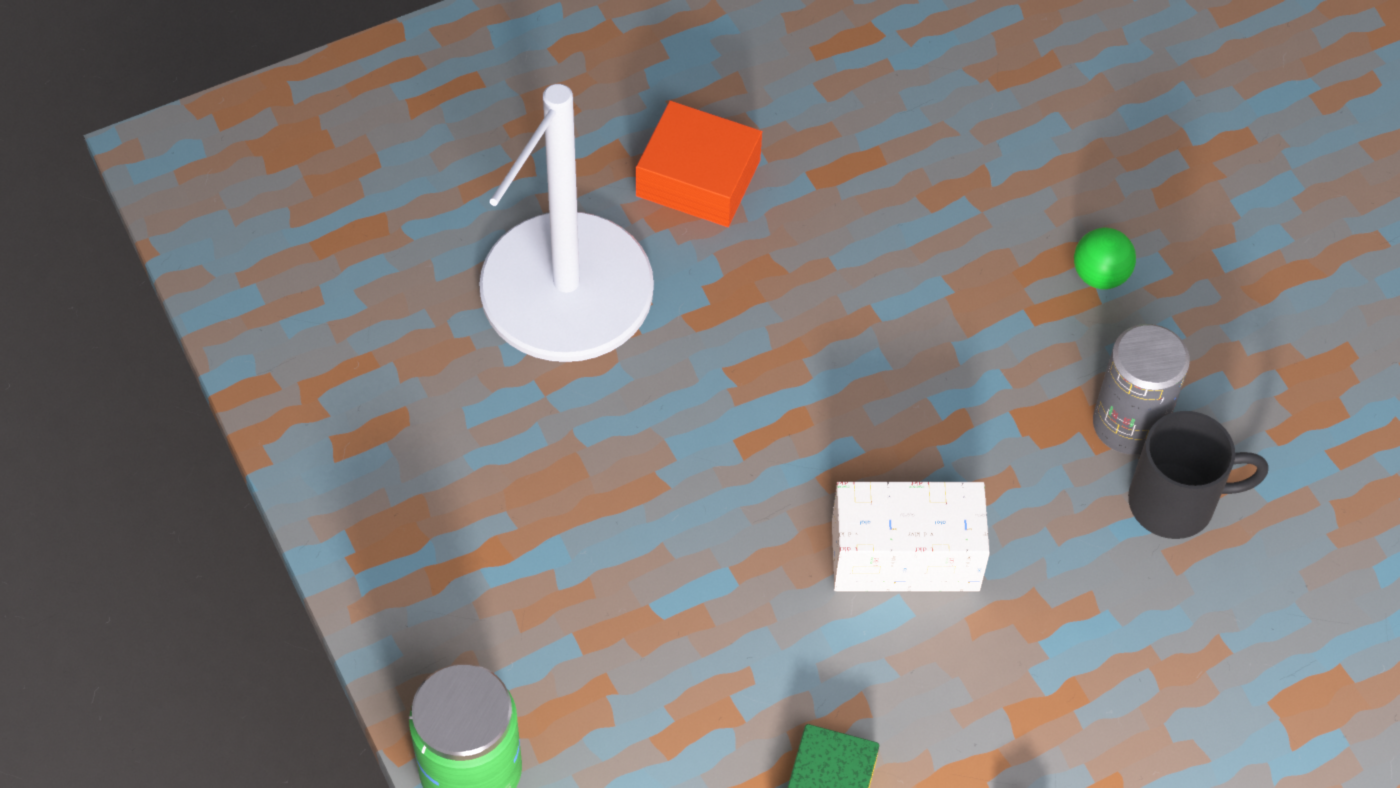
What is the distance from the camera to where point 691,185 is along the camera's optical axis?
237.0 centimetres

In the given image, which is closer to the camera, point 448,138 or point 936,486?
point 936,486

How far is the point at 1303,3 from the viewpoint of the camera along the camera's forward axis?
2555 millimetres

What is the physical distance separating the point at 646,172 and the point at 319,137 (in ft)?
1.061

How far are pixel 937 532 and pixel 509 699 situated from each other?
1.303ft

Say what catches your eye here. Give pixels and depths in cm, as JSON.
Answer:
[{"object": "jar", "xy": [465, 730], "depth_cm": 200.6}, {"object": "mug", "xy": [1186, 474], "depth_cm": 227.5}]

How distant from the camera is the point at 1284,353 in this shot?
2.346 meters

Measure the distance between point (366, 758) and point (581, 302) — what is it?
0.965 meters

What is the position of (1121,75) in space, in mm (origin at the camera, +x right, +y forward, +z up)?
(412, 2504, 311)

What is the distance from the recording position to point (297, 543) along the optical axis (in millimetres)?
2227

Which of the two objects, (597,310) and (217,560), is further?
(217,560)

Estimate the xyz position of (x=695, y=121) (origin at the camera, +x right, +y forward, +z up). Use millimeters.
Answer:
(-4, 2406, 256)

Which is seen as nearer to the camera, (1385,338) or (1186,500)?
(1186,500)

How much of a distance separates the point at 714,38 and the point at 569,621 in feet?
2.117

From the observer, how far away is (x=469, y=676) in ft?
6.658

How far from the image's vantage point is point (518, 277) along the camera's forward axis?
235.5 centimetres

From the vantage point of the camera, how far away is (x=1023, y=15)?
8.334 ft

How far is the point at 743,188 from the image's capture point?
7.905 feet
